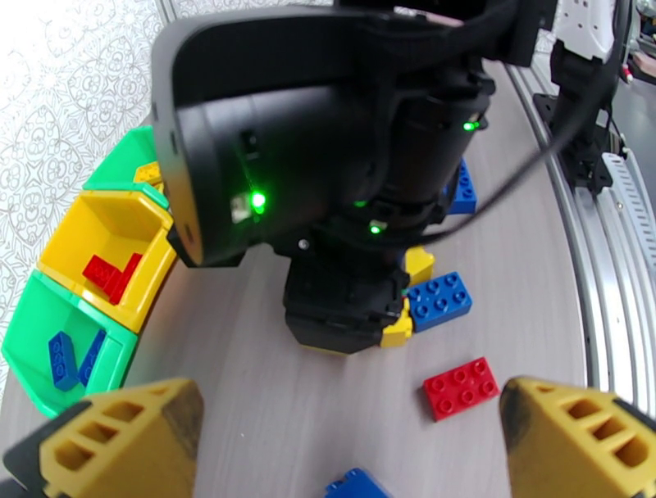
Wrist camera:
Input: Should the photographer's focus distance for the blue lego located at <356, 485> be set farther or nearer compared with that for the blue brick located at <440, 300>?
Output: Nearer
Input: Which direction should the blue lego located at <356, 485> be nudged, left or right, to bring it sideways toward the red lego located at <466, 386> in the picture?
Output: Right
